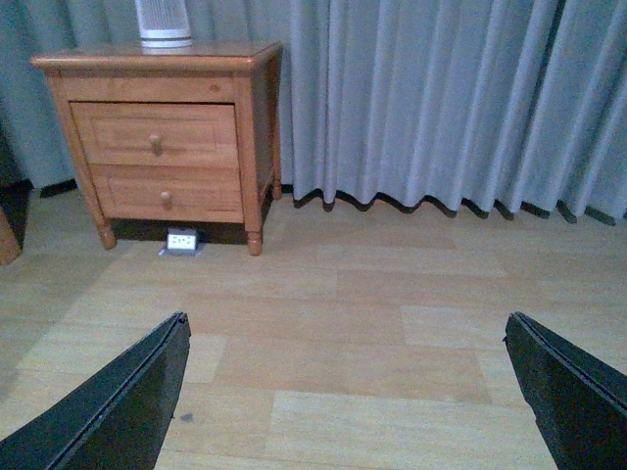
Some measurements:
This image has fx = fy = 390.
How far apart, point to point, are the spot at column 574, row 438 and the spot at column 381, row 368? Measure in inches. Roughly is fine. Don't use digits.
twenty-eight inches
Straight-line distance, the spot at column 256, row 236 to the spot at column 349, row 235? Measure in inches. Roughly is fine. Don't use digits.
twelve inches
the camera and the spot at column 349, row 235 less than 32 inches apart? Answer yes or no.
no
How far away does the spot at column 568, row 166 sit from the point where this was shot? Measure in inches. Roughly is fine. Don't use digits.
forty-six inches
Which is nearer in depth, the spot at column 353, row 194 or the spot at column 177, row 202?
the spot at column 177, row 202
